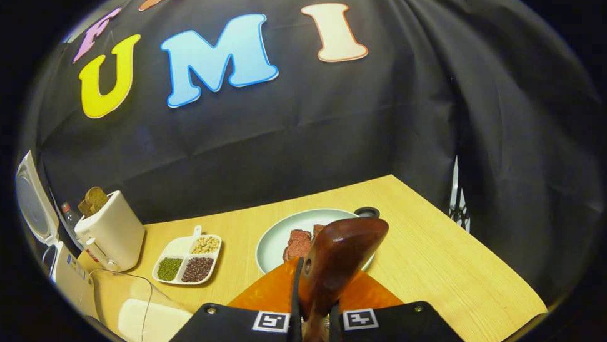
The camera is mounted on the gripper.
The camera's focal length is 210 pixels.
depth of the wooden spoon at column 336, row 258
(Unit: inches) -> Approximately 2.7 in.
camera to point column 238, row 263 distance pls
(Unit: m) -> Approximately 0.311 m.
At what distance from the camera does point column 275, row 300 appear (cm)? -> Approximately 8.2 cm.
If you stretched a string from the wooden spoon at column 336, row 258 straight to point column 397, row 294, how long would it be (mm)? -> Approximately 225 mm.
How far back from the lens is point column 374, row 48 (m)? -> Approximately 0.502 m.
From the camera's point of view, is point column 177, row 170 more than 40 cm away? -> Yes.
